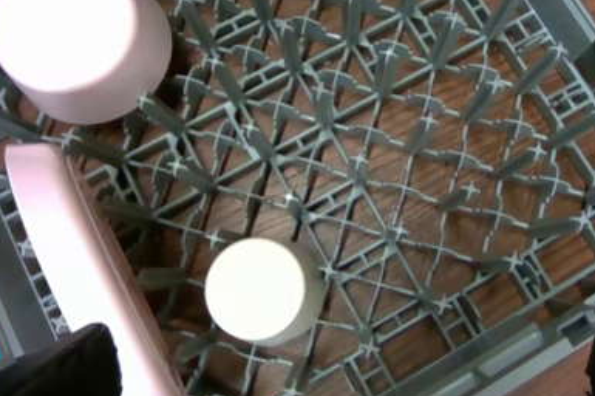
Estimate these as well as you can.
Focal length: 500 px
distance from fingertips to the grey dish rack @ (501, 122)?
Answer:
From the fingertips, the distance to the grey dish rack comes to 340 millimeters.
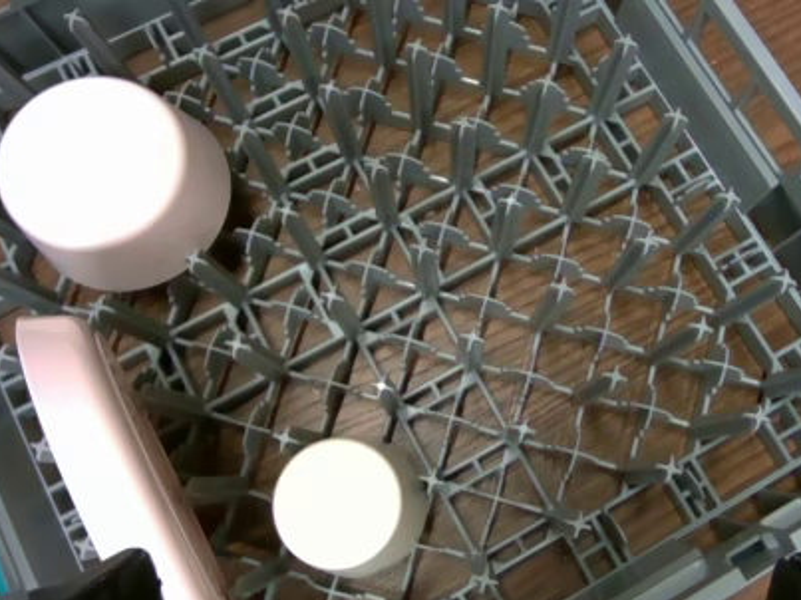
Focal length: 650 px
distance from fingertips to the grey dish rack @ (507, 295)?
Answer:
From the fingertips, the distance to the grey dish rack comes to 331 millimeters.
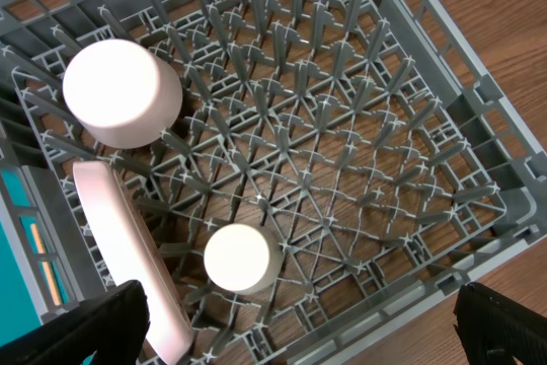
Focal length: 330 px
distance from fingertips to the grey dish rack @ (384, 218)?
Answer:
From the fingertips, the distance to the grey dish rack comes to 322 millimeters.
